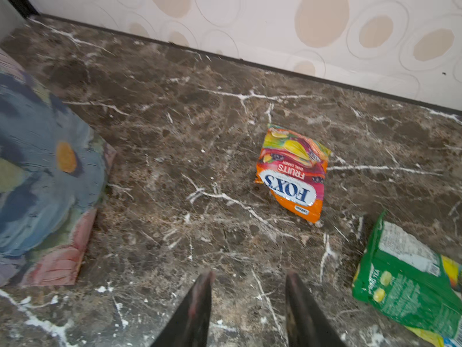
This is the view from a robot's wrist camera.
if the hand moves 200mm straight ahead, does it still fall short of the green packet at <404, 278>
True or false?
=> False
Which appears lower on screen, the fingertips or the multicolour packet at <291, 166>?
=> In the frame, the fingertips appear lower than the multicolour packet at <291, 166>.
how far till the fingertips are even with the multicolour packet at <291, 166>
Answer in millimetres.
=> The multicolour packet at <291, 166> is 228mm ahead.
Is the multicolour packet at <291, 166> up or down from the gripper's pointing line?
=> Move the gripper down.
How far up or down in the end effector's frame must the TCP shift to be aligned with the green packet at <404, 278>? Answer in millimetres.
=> Move 152mm down.
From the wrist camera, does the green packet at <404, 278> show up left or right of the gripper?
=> That's right.
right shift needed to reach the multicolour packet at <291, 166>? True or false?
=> True
